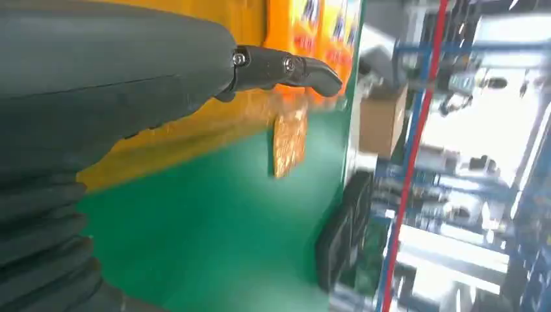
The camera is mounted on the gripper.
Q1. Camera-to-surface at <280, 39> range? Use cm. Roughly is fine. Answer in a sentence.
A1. I'd say 37cm.

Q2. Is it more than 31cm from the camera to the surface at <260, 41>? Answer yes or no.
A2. Yes

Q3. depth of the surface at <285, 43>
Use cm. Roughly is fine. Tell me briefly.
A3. 36cm, roughly.

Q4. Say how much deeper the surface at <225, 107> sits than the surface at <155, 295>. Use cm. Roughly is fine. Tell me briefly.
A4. About 6cm.

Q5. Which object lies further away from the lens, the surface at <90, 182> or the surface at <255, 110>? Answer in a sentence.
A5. The surface at <255, 110> is the farther one.

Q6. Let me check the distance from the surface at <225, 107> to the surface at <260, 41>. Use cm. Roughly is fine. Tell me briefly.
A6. 12cm or so.

